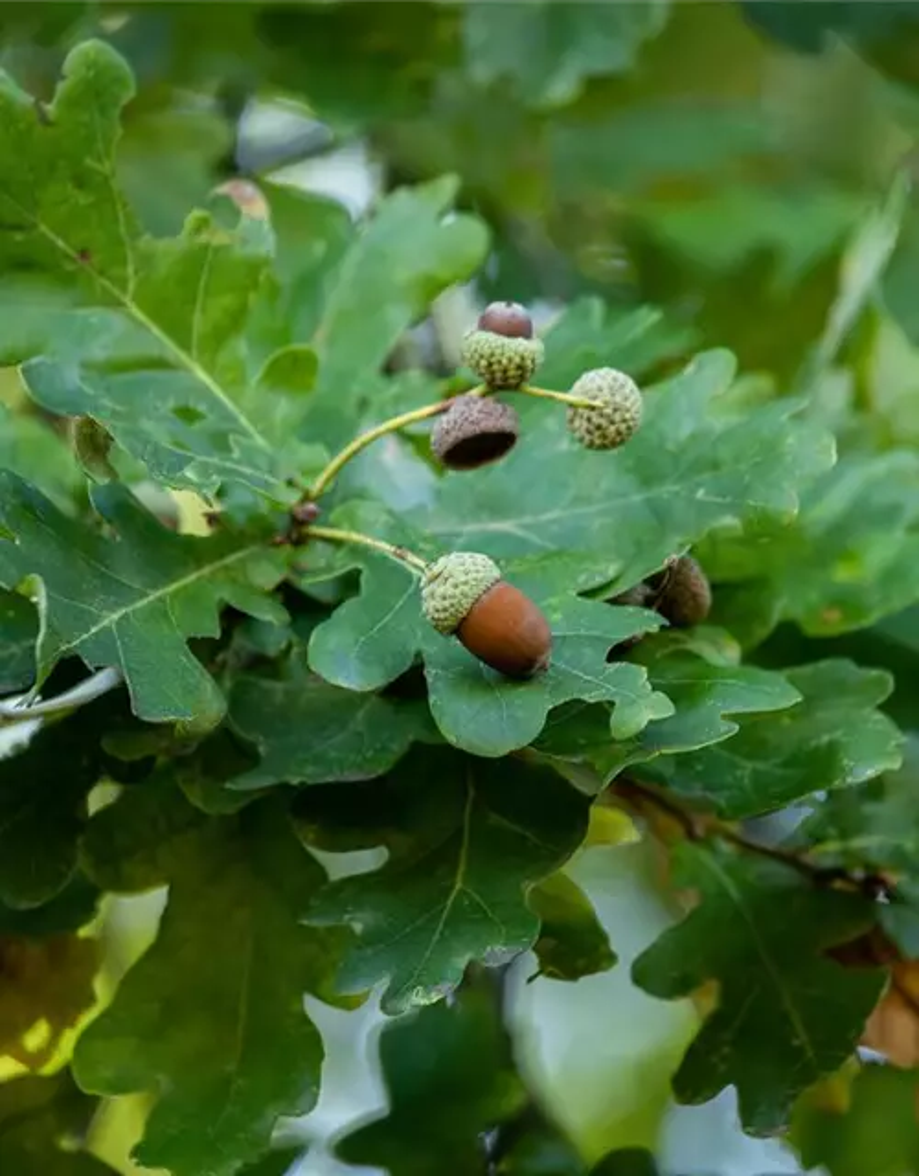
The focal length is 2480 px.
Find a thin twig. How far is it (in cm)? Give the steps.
Location: (736, 836)
Edge pixels: (611, 785), (883, 892)
Size in the image = sqrt((883 - 611)^2 + (892 - 785)^2) = 292 px
Actual size ≈ 6.8 cm
Distance from the camera = focal length * actual size / size in the image = 2480 * 6.8 / 292 = 57.8 cm
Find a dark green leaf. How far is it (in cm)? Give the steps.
Location: (636, 480)
Edge pixels: (419, 528), (824, 436)
Size in the image = sqrt((824 - 419)^2 + (528 - 436)^2) = 415 px
Actual size ≈ 9.0 cm
Distance from the camera = focal length * actual size / size in the image = 2480 * 9.0 / 415 = 53.8 cm
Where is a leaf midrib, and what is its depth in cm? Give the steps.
Location: (763, 958)
Edge pixels: (706, 853), (818, 1070)
Size in the image = sqrt((818 - 706)^2 + (1070 - 853)^2) = 244 px
Actual size ≈ 5.7 cm
Distance from the camera = focal length * actual size / size in the image = 2480 * 5.7 / 244 = 57.9 cm
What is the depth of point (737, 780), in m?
0.526
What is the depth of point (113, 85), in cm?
53.2
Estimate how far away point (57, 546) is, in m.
0.479
